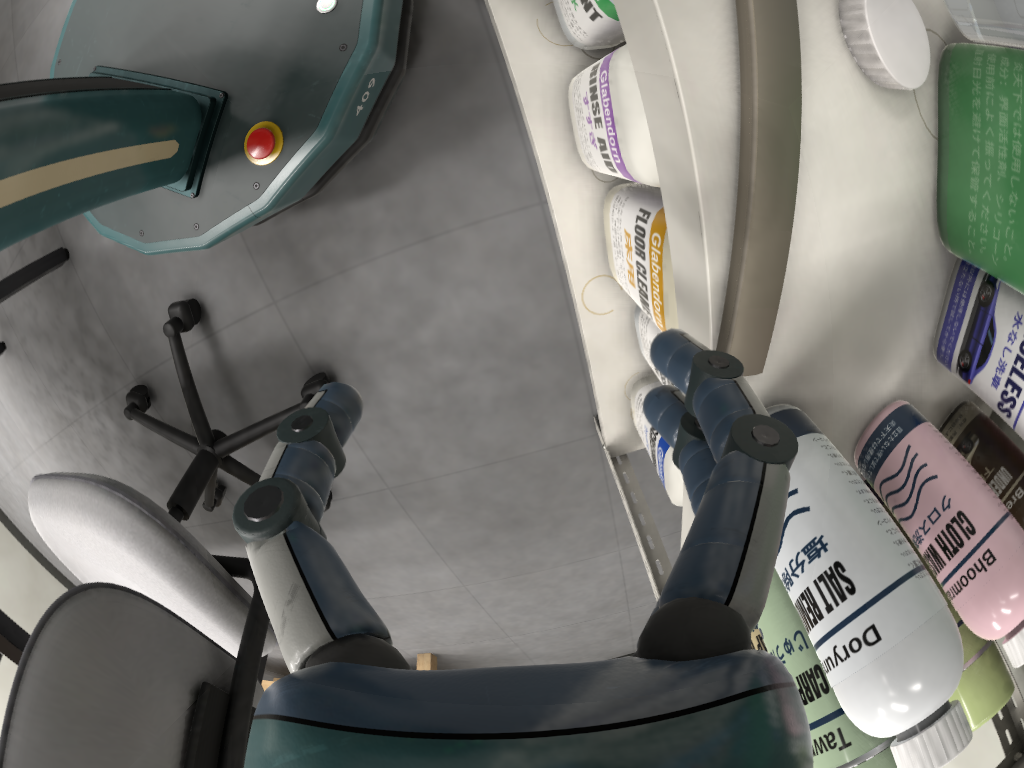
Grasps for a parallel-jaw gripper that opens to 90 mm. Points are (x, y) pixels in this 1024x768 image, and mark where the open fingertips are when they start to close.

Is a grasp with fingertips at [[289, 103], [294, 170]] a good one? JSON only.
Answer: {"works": false, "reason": "misses"}

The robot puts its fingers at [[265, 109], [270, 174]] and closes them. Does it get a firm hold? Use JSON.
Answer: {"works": true}

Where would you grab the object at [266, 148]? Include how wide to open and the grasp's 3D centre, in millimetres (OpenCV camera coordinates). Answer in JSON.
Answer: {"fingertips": [[261, 170], [263, 116]], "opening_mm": 58, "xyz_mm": [-253, -244, 311]}

